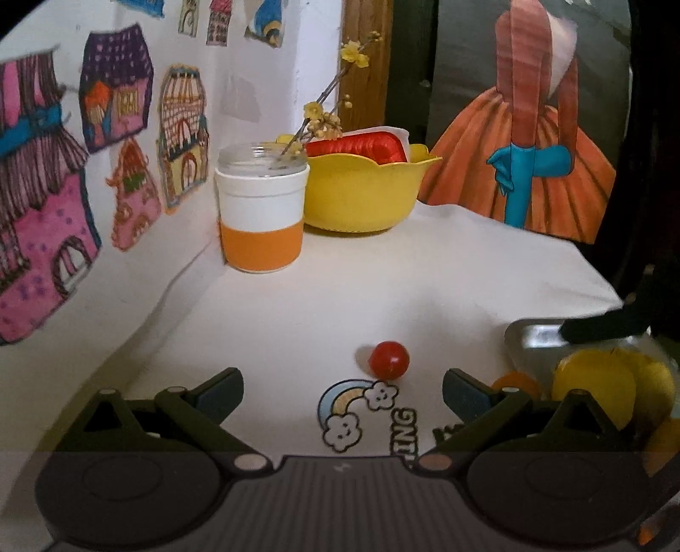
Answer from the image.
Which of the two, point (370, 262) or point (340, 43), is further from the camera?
point (340, 43)

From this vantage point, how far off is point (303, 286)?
10.5 inches

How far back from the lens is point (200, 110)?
7.6 inches

